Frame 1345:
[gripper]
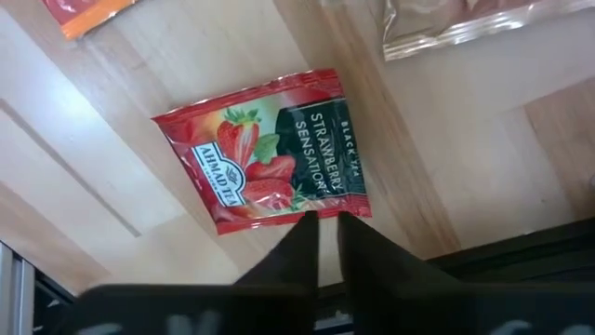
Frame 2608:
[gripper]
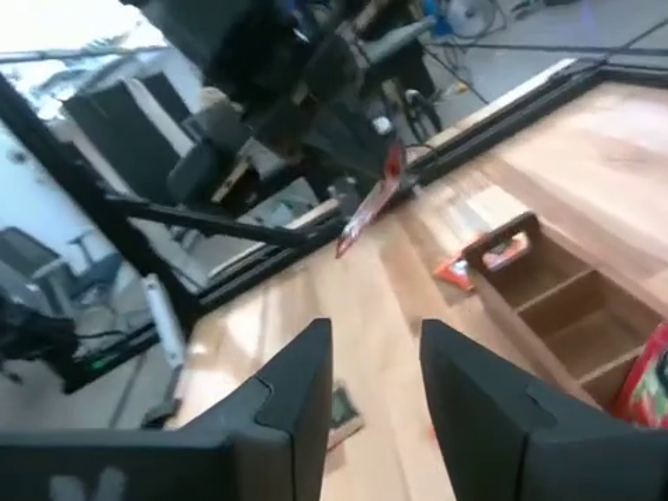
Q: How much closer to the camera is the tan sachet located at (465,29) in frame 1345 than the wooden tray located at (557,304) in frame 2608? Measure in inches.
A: 9.1 inches
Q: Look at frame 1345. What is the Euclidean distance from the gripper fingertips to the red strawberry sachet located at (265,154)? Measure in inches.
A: 1.5 inches
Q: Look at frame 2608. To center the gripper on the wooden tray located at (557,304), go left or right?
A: right
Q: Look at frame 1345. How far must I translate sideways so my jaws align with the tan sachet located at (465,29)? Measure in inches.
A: 1.6 inches right
